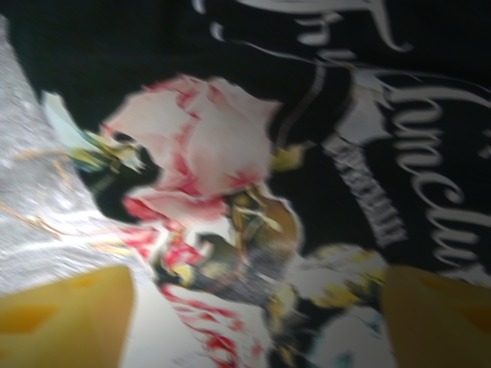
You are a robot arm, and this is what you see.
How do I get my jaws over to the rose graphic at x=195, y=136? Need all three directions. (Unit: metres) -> The gripper-frame move from the fingertips to the rose graphic at x=195, y=136 is 0.020 m to the left, 0.029 m up and 0.033 m forward.
